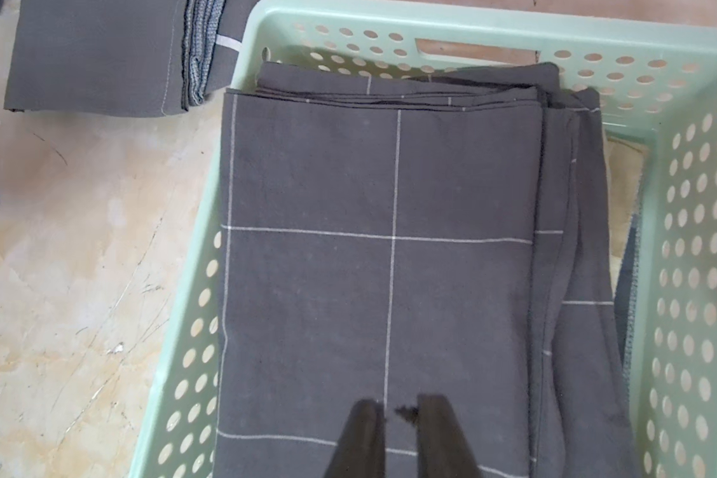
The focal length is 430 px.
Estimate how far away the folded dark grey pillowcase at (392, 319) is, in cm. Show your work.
Real size ≈ 19.6 cm
Opposite edges: (218, 319), (613, 319)
Apparent size = 613 - 218 = 395 px
Depth = focal length * real size / apparent size = 430 * 19.6 / 395 = 21.3 cm
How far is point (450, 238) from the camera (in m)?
0.217
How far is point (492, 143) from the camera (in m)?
0.220
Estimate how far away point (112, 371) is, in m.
0.299
